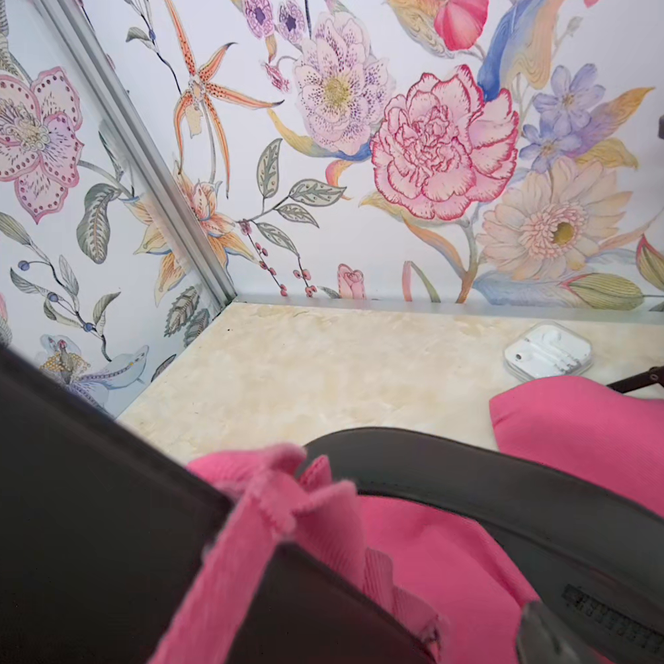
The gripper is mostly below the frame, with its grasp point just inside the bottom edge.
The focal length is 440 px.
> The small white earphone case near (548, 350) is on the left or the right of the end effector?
Right
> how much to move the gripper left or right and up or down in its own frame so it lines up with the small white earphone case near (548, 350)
17 centimeters to the right / 6 centimeters down
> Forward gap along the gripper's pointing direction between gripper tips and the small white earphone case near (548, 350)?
29 centimeters
